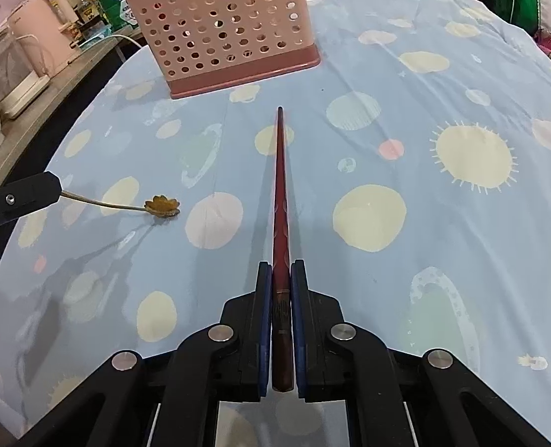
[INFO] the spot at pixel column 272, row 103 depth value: 279 mm
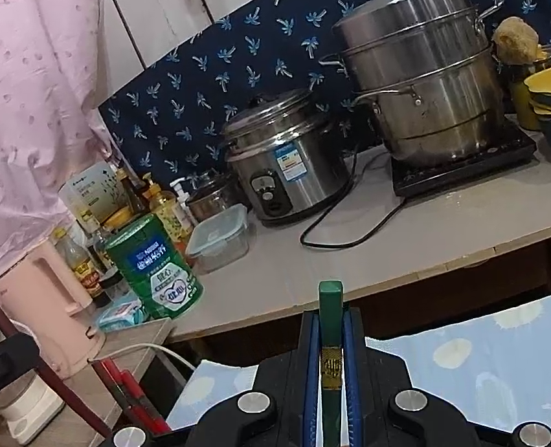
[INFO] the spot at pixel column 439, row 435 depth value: 61 mm
